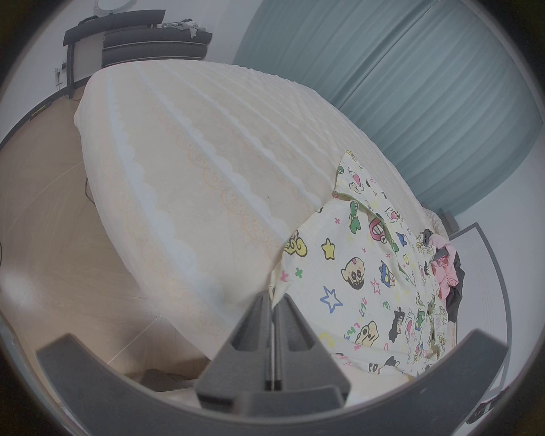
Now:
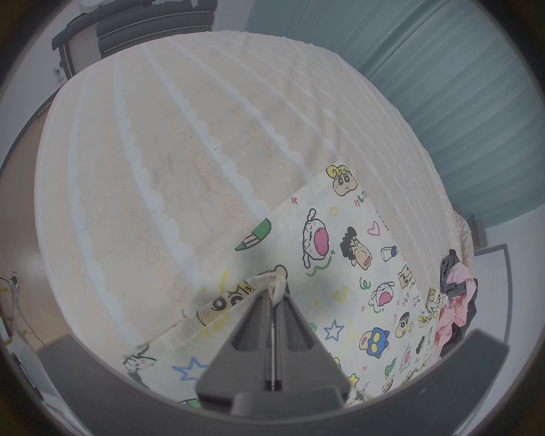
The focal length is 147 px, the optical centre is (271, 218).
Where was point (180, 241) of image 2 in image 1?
[293, 176]
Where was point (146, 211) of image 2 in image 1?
[267, 157]
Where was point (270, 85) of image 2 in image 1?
[293, 113]
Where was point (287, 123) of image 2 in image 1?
[312, 135]
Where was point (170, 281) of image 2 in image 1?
[295, 193]
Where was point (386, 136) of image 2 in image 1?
[360, 150]
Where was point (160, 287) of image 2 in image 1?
[290, 196]
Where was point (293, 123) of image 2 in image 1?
[315, 136]
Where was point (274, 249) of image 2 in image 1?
[333, 189]
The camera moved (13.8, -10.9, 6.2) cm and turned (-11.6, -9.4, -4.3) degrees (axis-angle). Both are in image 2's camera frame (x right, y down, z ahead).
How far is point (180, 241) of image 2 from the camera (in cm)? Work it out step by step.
Match in image 1: (293, 176)
Lens distortion: too large to triangulate
Estimated depth ≈ 10.7 cm
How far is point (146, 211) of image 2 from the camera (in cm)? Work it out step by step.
Match in image 1: (267, 157)
Lens distortion: too large to triangulate
Estimated depth ≈ 10.2 cm
